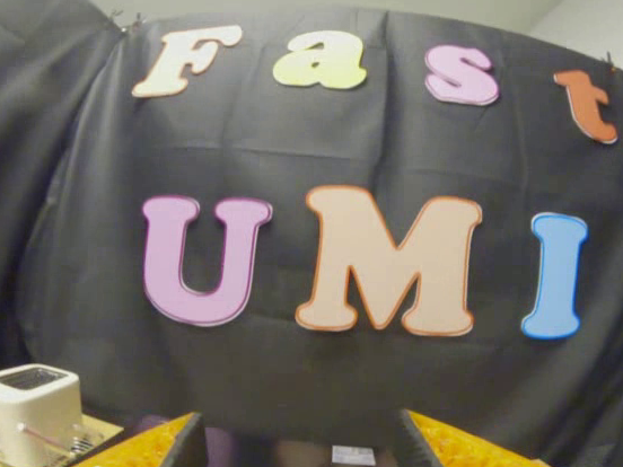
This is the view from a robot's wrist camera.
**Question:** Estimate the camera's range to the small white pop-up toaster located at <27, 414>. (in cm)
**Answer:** Around 35.8 centimetres

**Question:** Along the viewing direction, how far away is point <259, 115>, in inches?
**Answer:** Around 33.1 inches

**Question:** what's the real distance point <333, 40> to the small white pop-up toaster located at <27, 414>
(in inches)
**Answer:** Around 46.8 inches

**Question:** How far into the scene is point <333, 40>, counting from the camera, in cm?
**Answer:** Around 91.9 centimetres

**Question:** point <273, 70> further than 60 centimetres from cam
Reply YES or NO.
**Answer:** YES

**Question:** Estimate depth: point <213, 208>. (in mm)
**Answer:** Around 783 millimetres

